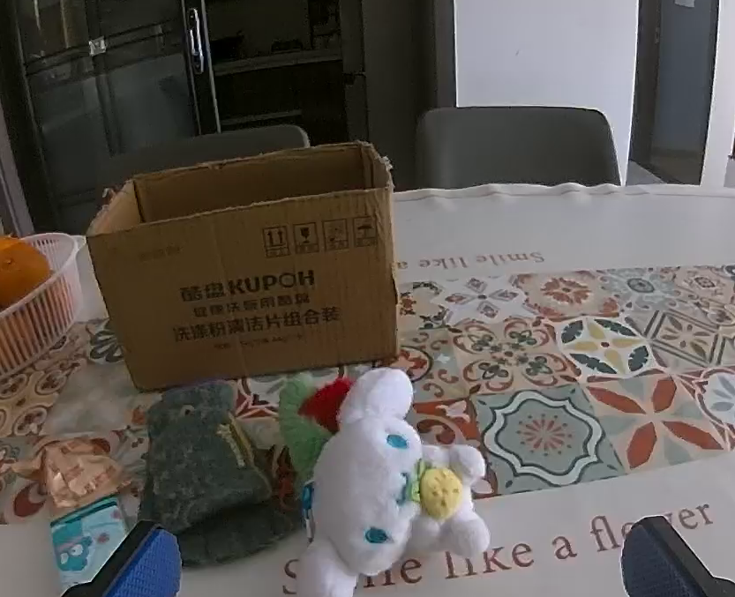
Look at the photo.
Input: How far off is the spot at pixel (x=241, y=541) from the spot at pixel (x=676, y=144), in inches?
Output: Roughly 140.3 in
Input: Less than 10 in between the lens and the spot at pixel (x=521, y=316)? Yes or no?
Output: No
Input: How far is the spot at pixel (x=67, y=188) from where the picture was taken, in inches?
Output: Roughly 66.6 in
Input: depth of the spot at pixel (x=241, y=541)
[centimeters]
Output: Roughly 29.0 cm
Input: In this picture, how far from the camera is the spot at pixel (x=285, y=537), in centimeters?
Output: Roughly 30.6 cm
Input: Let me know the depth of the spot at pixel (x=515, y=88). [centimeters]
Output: Roughly 152.3 cm
